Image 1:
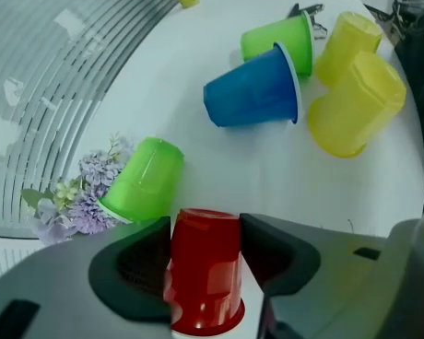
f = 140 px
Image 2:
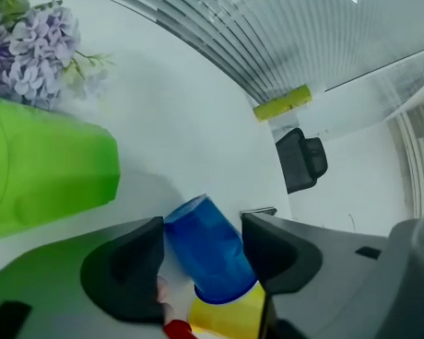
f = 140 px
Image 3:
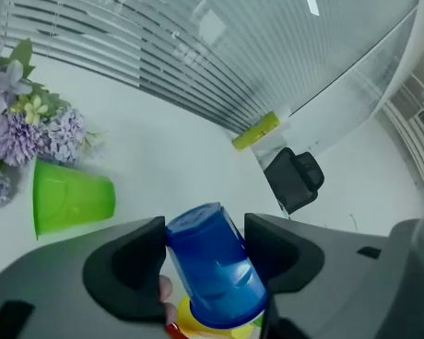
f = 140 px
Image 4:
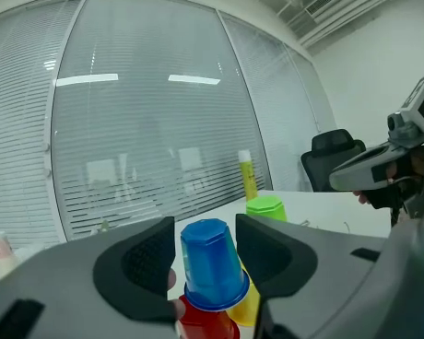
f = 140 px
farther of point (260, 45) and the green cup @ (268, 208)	Point (260, 45).
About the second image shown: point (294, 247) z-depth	0.051 meters.
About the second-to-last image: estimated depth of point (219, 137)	0.475 meters.
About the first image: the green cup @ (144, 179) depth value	0.106 meters.
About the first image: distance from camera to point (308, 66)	0.105 meters.
